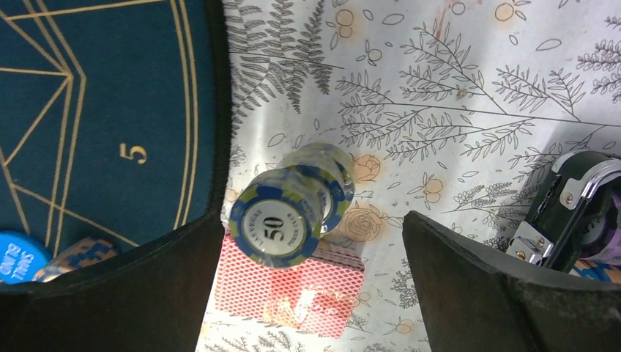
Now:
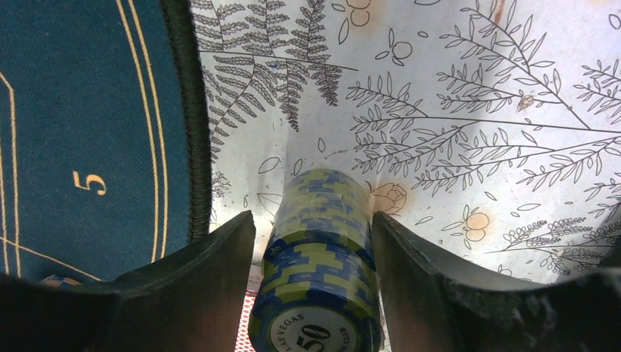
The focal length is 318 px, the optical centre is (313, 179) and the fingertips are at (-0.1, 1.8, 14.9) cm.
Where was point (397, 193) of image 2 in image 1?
[373, 162]
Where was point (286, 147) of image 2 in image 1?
[290, 125]
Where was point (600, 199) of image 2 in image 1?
[520, 167]
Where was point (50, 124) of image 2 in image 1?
[109, 105]
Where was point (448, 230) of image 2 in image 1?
[412, 193]
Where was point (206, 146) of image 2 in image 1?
[228, 123]
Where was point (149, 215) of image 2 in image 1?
[179, 180]
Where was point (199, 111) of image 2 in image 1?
[226, 95]
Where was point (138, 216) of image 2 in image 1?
[169, 182]
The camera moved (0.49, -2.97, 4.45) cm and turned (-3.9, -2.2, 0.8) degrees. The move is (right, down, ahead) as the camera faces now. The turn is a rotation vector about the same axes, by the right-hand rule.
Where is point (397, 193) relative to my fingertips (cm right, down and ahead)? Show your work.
Match in image 1: (373, 162)
Lens distortion: small
With the camera's turn undone = (373, 162) rotated by (3.9, 2.2, -0.8) degrees = (386, 139)
Disparity in y = 139 - 193 = -54 px
Pixels from centre = 139 - 179 = -40 px
Depth = (focal length * move down - pixels from centre * move ahead) / disparity = (318 * (-2.97) - (-40) * 4.45) / (-54) = (-944.46 - (-178)) / (-54) = -766.46 / (-54) = 14.2 cm
Right of the camera = (x - centre x) * depth / focal length = (397 - 313) * 14.2 / 318 = 3.8 cm
Down from the camera = (y - centre y) * depth / focal length = (193 - 179) * 14.2 / 318 = 0.6 cm
Offset = (right, down, depth) - fingertips = (3.8, 0.6, 14.2) - (-0.1, 1.8, 14.9) = (3.9, -1.2, -0.7) cm
Would the fingertips close on that exact spot? maybe
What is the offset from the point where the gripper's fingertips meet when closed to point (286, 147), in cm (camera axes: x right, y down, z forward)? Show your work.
Match in image 1: (290, 125)
Lens distortion: small
With the camera's turn undone = (290, 125) rotated by (3.9, 2.2, -0.8) degrees = (301, 103)
Disparity in y = 103 - 147 = -44 px
Pixels from centre = 103 - 179 = -76 px
Depth = (focal length * move down - pixels from centre * move ahead) / disparity = (318 * (-2.97) - (-76) * 4.45) / (-44) = (-944.46 - (-338.2)) / (-44) = -606.26 / (-44) = 13.8 cm
Right of the camera = (x - centre x) * depth / focal length = (286 - 313) * 13.8 / 318 = -1.2 cm
Down from the camera = (y - centre y) * depth / focal length = (147 - 179) * 13.8 / 318 = -1.4 cm
Offset = (right, down, depth) - fingertips = (-1.2, -1.4, 13.8) - (-0.1, 1.8, 14.9) = (-1.1, -3.2, -1.1) cm
Would the fingertips close on that exact spot? no
